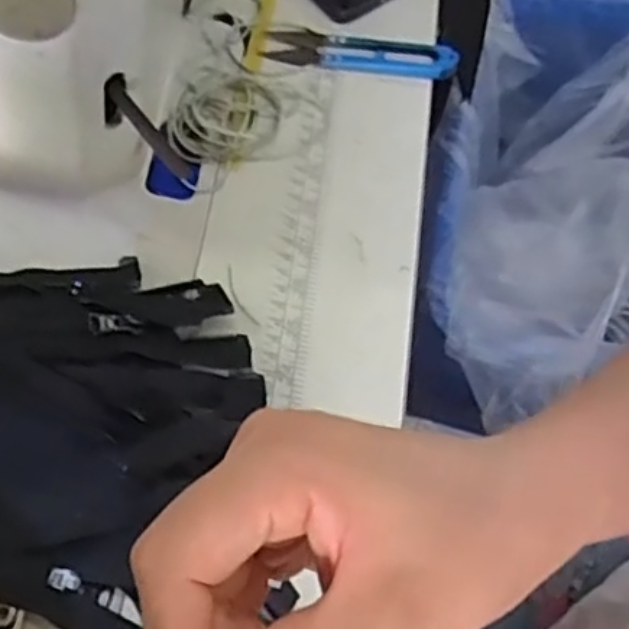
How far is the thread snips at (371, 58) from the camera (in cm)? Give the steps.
Edges: (263, 44), (458, 66)
Real span ~ 11.9 cm
Span in the image = sqrt((458 - 263)**2 + (66 - 44)**2) = 196 px
Focal length ~ 830 px
Distance = focal length * real span / span in the image = 830 * 11.9 / 196 = 50.4 cm
